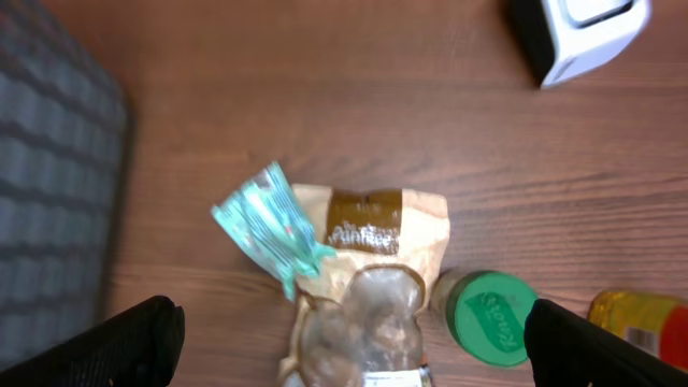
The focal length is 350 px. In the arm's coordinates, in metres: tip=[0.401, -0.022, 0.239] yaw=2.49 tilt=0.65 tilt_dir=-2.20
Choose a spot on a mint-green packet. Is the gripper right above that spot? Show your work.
Mint-green packet: pixel (261, 216)
Spot straight below the gripper: (345, 279)
Gap right in the picture ≈ -0.076 m
Gap up in the picture ≈ 0.054 m
Picture right, in the arm's axes = (cos(yaw), sin(yaw)) = (cos(2.49), sin(2.49)) = (-0.795, 0.606)
Picture up, in the arm's axes = (-sin(yaw), cos(yaw)) = (-0.606, -0.795)
Move = gap right · picture right + gap up · picture up = -0.076 · (-0.795, 0.606) + 0.054 · (-0.606, -0.795) = (0.028, -0.089) m
New position = tip + move = (0.401, -0.022) + (0.028, -0.089) = (0.429, -0.111) m
Length of the move = √(0.028² + (-0.089)²) = 0.093 m
Lined up (within 0.02 m)? 0.093 ≥ 0.02, so no
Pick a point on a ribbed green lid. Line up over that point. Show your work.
Ribbed green lid: pixel (490, 301)
Spot straight below the gripper: (345, 279)
Gap right in the picture ≈ 0.105 m
Gap up in the picture ≈ -0.011 m
Picture right, in the arm's axes = (cos(yaw), sin(yaw)) = (cos(2.49), sin(2.49)) = (-0.795, 0.606)
Picture up, in the arm's axes = (-sin(yaw), cos(yaw)) = (-0.606, -0.795)
Move = gap right · picture right + gap up · picture up = 0.105 · (-0.795, 0.606) + (-0.011) · (-0.606, -0.795) = (-0.077, 0.072) m
New position = tip + move = (0.401, -0.022) + (-0.077, 0.072) = (0.324, 0.050) m
Length of the move = √((-0.077)² + 0.072²) = 0.105 m
Lined up to begin with (within 0.02 m)? 0.105 ≥ 0.02, so no
